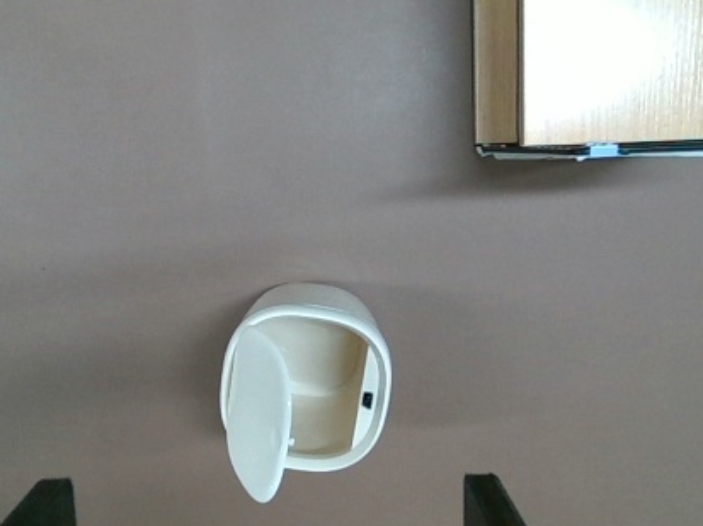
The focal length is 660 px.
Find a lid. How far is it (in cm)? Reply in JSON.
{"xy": [259, 405], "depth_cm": 51.5}
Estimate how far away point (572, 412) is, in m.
0.653
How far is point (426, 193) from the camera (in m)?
0.625
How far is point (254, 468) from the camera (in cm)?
47.6
